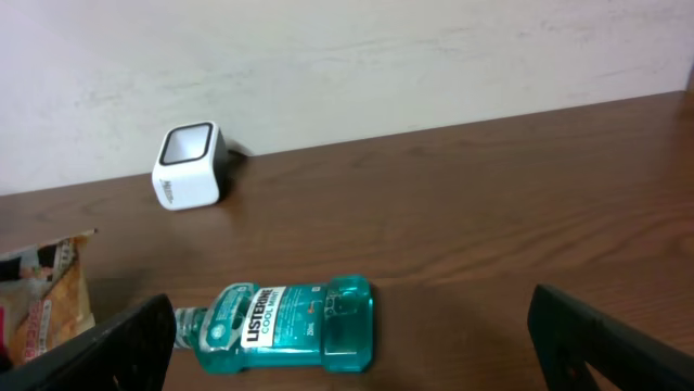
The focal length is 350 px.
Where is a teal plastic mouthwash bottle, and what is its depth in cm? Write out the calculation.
Position in the image: (297, 325)
Opposite edges: (273, 286), (274, 366)
Size in pixels = sqrt((274 - 273)**2 + (366 - 286)**2) = 80 px
Actual size ~ 5.9 cm
Distance = focal length * actual size / size in pixels = 350 * 5.9 / 80 = 25.8 cm
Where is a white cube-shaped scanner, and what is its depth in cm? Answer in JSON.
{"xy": [189, 173], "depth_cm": 46.8}
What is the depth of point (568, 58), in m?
0.53
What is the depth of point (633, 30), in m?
0.51
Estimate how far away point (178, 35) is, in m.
0.52
